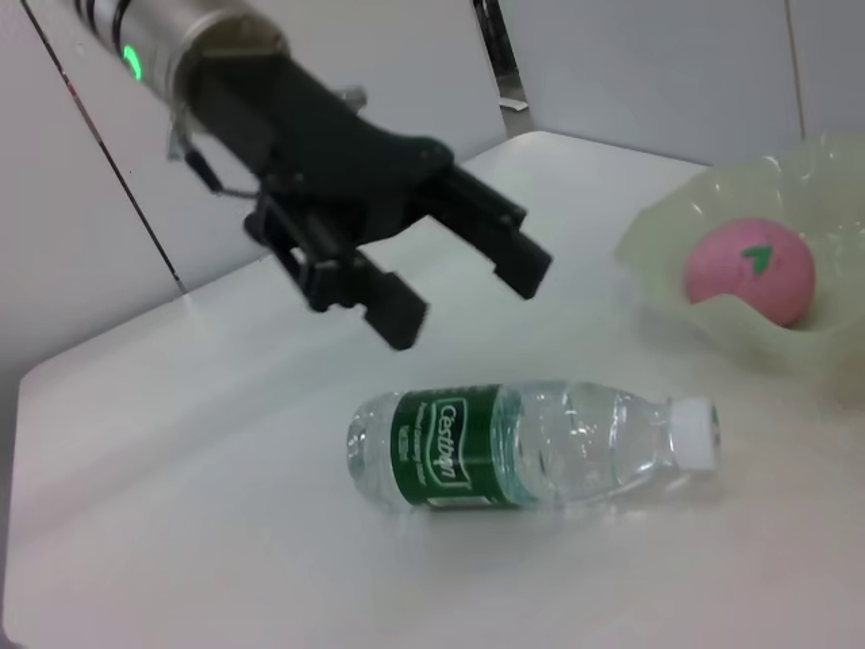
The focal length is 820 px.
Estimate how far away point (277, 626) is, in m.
0.40
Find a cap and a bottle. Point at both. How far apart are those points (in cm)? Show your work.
Cap: pixel (695, 431), depth ≈ 36.3 cm
Bottle: pixel (550, 442), depth ≈ 38.0 cm
Offset in the image plane ≈ 6.2 cm
Depth offset = 38.0 - 36.3 = 1.7 cm
Distance = √(offset in the image plane² + depth offset²) = √(6.2² + 1.7²) = 6.4 cm
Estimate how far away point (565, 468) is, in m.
0.38
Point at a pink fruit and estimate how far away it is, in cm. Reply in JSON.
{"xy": [754, 260], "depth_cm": 44.5}
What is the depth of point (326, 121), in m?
0.35
